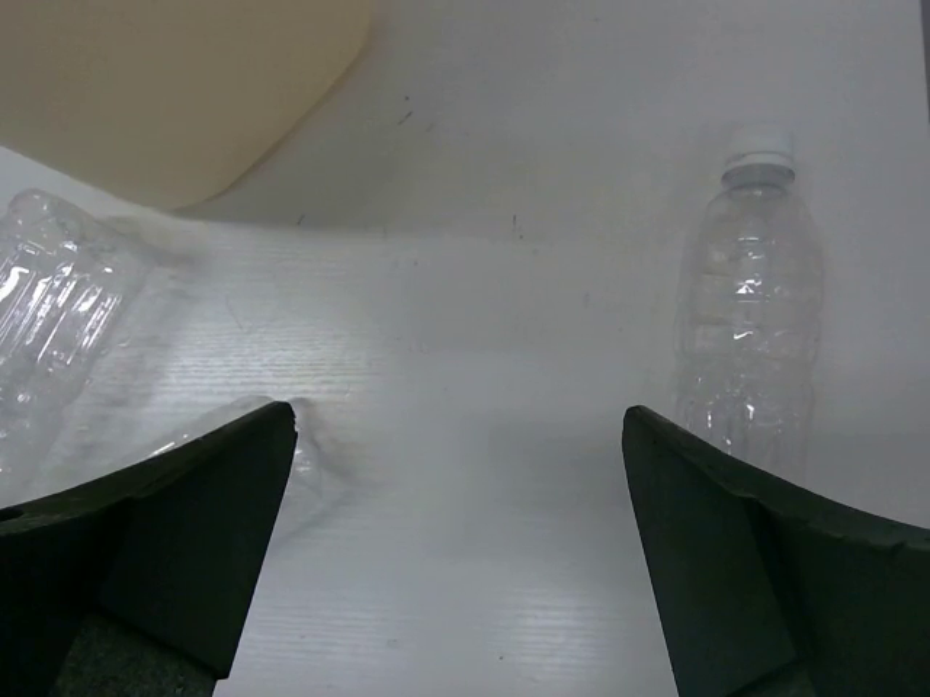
(1) If you cut the photo in half but wanted to keep the part of the cream-beige bin at [153, 100], which half would you throw away, left or right?
Solution: Right
(2) To get the cream-beige bin at [153, 100] out of the picture by the shortest sideways route, do I slide it left or right?
Solution: Left
